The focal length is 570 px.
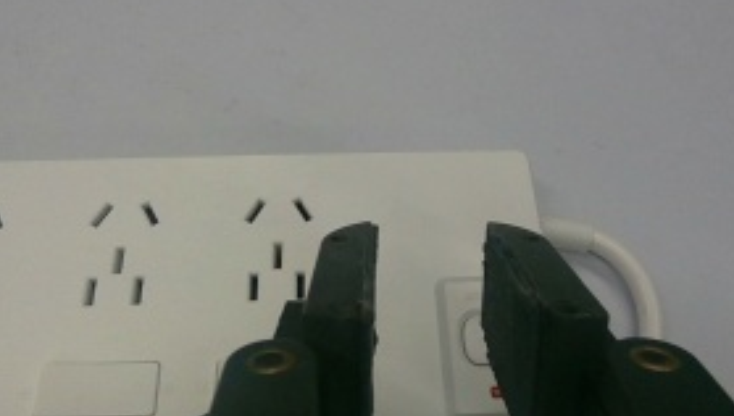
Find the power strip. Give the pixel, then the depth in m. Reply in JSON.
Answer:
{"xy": [85, 288], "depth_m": 0.156}

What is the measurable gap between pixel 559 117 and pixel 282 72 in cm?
10.7

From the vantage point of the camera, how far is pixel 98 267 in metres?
0.158

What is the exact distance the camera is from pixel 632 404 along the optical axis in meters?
0.064

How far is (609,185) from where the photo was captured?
7.96 inches

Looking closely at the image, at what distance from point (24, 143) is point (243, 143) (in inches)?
3.06

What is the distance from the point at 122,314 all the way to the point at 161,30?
130 mm

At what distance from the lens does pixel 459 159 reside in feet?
0.580

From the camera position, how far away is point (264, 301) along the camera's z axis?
0.505 feet

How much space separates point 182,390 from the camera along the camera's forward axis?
0.467 ft

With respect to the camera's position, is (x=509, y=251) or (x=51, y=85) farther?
(x=51, y=85)

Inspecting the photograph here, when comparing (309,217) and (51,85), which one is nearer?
(309,217)

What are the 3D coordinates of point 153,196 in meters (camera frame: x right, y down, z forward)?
(-0.062, -0.003, 0.169)

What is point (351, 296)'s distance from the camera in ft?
0.266

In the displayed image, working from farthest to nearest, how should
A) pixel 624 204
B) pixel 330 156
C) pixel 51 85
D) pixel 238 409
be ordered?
1. pixel 51 85
2. pixel 624 204
3. pixel 330 156
4. pixel 238 409

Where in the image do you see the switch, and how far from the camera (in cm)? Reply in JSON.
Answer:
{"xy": [466, 340], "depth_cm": 14.7}

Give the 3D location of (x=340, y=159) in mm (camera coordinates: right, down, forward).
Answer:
(-8, -15, 176)

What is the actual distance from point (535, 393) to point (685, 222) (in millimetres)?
148

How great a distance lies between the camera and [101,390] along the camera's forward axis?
142mm
